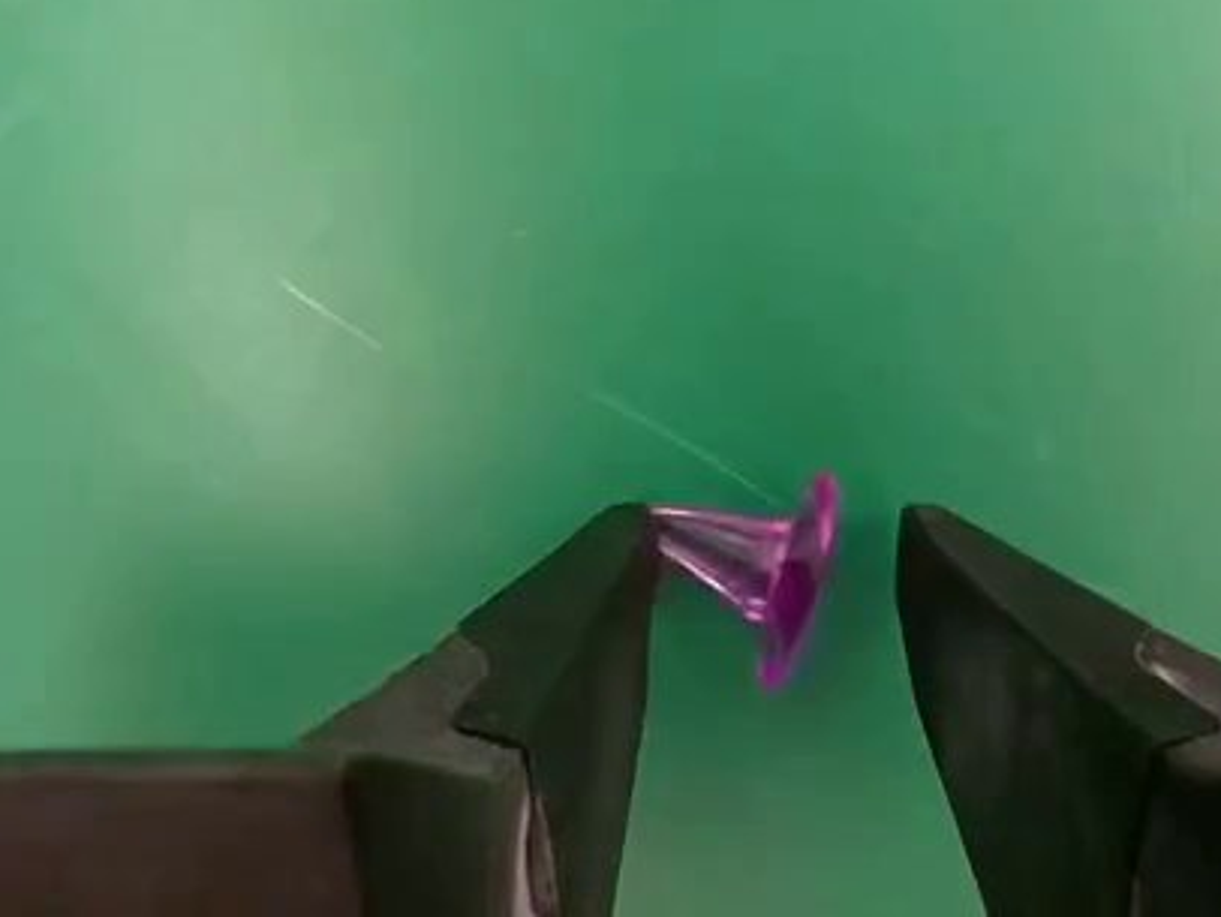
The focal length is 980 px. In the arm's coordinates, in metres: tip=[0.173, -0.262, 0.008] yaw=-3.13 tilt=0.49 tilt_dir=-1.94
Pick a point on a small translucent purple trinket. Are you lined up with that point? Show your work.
Small translucent purple trinket: pixel (768, 572)
Where the gripper would land: (763, 552)
Offset right in the image ≈ 0.001 m
Offset up in the image ≈ -0.002 m
Image right, in the arm's axes = (cos(yaw), sin(yaw)) = (cos(-3.13), sin(-3.13)) = (-1.000, -0.012)
Image up, in the arm's axes = (-sin(yaw), cos(yaw)) = (0.012, -1.000)
Move = offset right · image right + offset up · image up = 0.001 · (-1.000, -0.012) + (-0.002) · (0.012, -1.000) = (-0.001, 0.002) m
Goal = tip + move = (0.173, -0.262) + (-0.001, 0.002) = (0.172, -0.260) m
Distance to move = √((-0.001)² + 0.002²) = 0.002 m
Lined up (within 0.02 m)? 0.002 < 0.02, so yes
